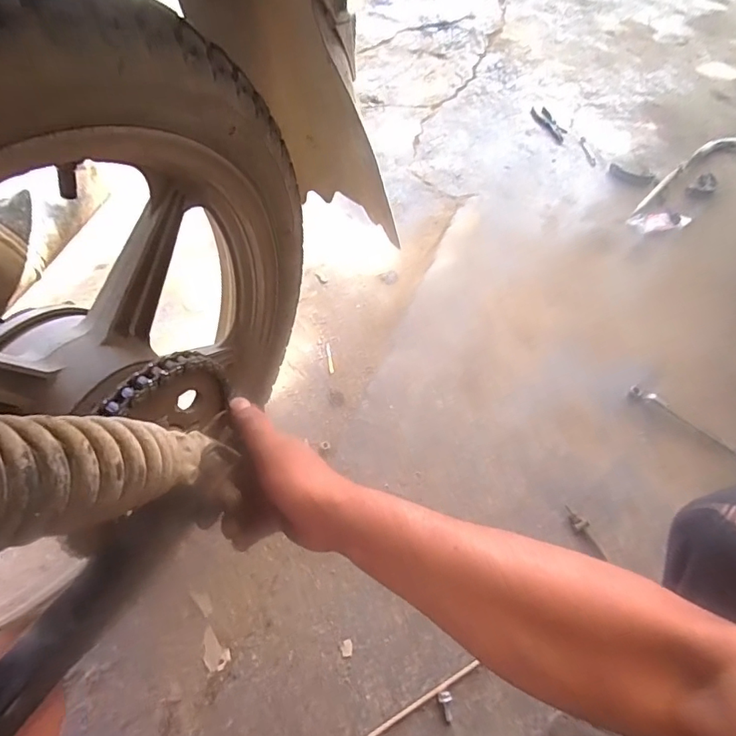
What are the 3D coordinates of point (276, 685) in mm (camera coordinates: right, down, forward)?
(-110, 378, 575)

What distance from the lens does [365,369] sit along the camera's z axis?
2.912 ft

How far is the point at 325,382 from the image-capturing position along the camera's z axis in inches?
34.24

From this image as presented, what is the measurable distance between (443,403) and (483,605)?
52.6cm

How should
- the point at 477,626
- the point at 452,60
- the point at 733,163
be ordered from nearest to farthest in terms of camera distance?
1. the point at 477,626
2. the point at 733,163
3. the point at 452,60

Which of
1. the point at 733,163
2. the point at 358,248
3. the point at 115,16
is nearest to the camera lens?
the point at 115,16

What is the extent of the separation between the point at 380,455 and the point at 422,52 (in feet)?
5.49

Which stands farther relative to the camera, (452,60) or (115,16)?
(452,60)

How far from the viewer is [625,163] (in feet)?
4.67

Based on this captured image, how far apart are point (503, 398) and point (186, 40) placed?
2.346 ft

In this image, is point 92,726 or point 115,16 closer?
point 115,16

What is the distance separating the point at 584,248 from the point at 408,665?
100.9 centimetres

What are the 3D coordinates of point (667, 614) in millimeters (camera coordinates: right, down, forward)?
(168, 138, 272)

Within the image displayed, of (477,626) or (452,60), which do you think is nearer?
(477,626)

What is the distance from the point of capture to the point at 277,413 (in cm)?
81.7

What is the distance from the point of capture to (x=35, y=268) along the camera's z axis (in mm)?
468

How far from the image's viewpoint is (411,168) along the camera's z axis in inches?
51.78

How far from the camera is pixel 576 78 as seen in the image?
175.7 cm

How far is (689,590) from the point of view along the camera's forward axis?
0.32m

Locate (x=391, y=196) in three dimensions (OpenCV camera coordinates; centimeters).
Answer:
(6.1, -44.2, 124.2)

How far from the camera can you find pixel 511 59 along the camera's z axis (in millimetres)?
1809

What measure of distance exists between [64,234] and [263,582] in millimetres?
492

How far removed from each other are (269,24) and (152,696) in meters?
0.76
